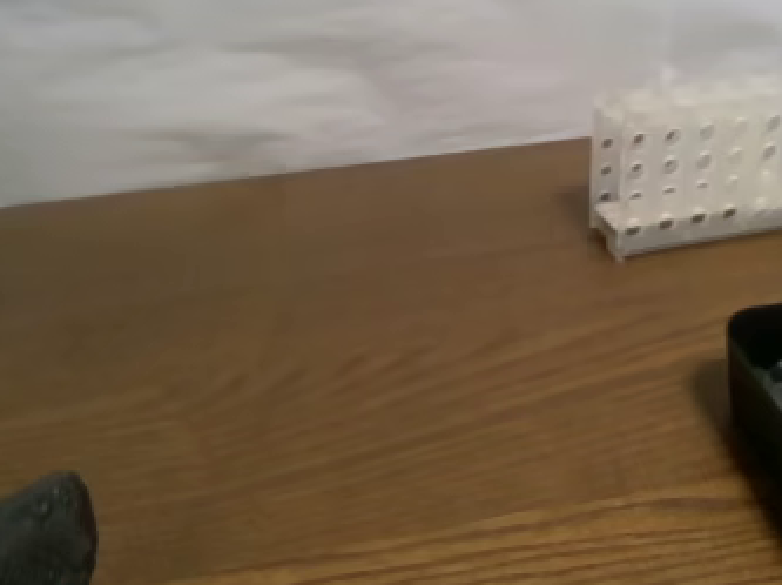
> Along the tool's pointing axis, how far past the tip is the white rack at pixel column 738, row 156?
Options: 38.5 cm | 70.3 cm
38.5 cm
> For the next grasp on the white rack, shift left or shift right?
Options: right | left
right
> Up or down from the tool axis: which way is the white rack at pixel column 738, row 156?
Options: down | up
down
